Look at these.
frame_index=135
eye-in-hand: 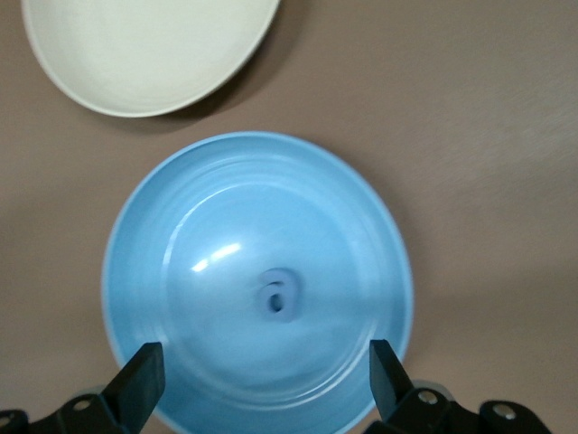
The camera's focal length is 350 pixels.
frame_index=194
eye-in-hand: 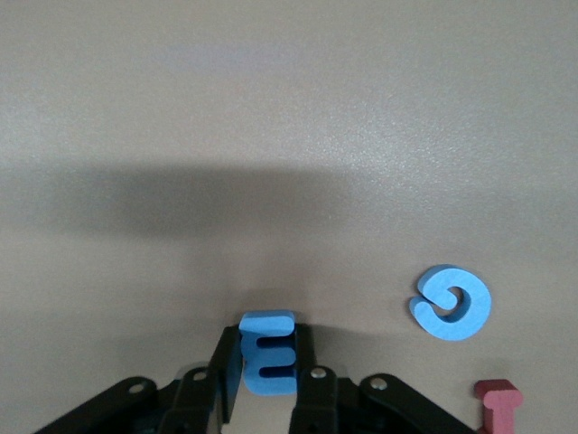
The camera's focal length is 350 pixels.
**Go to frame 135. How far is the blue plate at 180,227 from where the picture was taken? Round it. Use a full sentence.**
The range from the camera to the blue plate at 180,227 is 24 centimeters.

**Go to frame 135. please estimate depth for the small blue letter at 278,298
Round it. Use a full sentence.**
Looking through the camera, the small blue letter at 278,298 is about 23 centimeters away.

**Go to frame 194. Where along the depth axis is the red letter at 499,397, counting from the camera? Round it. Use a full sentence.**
From the look of it, the red letter at 499,397 is 15 centimeters from the camera.

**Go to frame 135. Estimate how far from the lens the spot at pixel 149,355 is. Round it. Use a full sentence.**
The distance between the camera and the spot at pixel 149,355 comes out to 13 centimeters.

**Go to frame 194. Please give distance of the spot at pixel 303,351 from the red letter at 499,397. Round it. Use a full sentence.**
From the spot at pixel 303,351 to the red letter at 499,397 it is 9 centimeters.

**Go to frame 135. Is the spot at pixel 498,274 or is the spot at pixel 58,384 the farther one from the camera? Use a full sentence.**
Of the spot at pixel 498,274 and the spot at pixel 58,384, the one with the larger depth is the spot at pixel 58,384.

